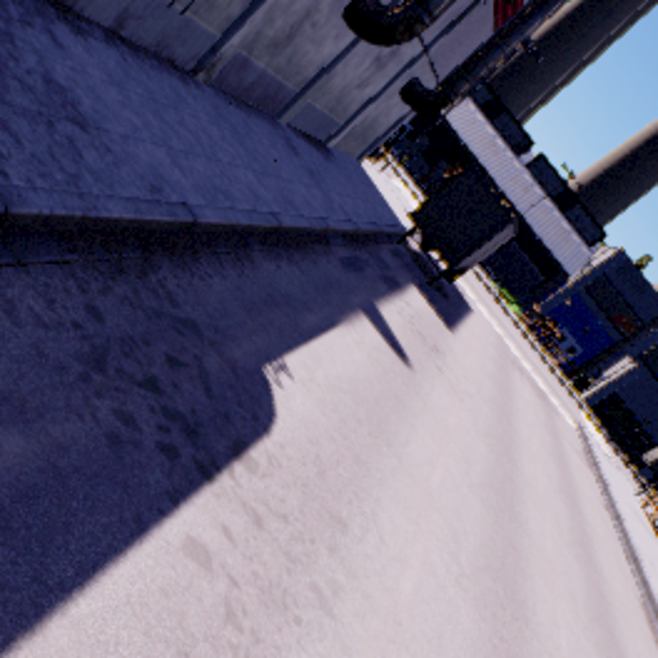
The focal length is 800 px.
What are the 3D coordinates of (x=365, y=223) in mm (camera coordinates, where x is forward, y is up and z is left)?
(28909, 3348, -954)

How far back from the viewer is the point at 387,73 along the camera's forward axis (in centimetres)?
3388

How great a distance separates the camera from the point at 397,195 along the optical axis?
51722 mm

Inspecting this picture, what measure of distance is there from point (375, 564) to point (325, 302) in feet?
26.6

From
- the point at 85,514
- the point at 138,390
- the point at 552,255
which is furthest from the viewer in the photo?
the point at 552,255

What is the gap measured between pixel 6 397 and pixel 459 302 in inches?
1499

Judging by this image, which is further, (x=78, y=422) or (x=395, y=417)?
(x=395, y=417)

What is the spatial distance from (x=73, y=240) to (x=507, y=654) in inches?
330

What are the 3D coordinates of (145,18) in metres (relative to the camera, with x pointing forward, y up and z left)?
(16.51, 5.93, 3.72)

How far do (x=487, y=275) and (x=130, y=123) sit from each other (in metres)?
72.9

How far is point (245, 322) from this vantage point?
1171 cm

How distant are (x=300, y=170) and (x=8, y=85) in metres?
15.5

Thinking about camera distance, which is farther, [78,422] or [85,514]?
[78,422]

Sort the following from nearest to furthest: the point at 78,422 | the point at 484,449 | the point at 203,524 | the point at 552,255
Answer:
the point at 78,422 < the point at 203,524 < the point at 484,449 < the point at 552,255

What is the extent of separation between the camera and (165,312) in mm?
9425

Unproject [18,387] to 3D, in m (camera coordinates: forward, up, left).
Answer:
(5.86, -0.44, 2.40)

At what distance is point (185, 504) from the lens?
22.3 feet

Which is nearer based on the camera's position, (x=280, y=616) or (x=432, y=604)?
(x=280, y=616)

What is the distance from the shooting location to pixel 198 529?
670cm

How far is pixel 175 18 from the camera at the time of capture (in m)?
17.4

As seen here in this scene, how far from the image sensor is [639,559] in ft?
102

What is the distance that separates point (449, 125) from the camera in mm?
84096

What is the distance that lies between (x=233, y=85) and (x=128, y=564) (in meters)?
19.2
